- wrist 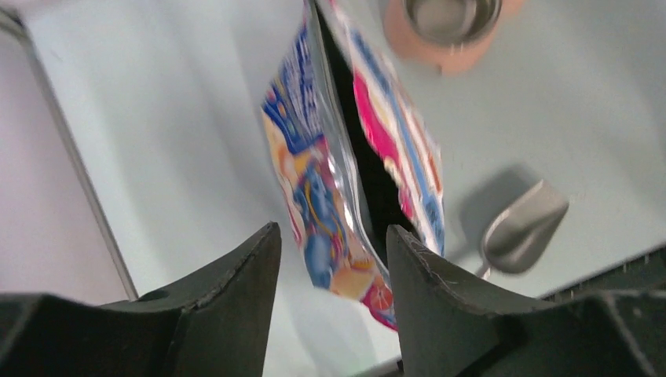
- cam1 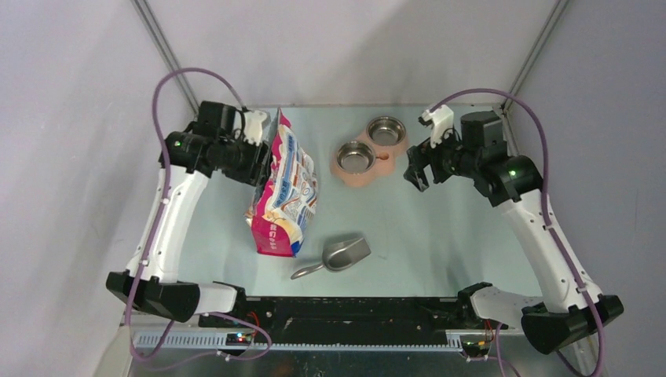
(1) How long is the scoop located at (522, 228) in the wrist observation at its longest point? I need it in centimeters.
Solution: 14
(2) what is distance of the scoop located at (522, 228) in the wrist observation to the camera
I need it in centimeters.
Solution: 48
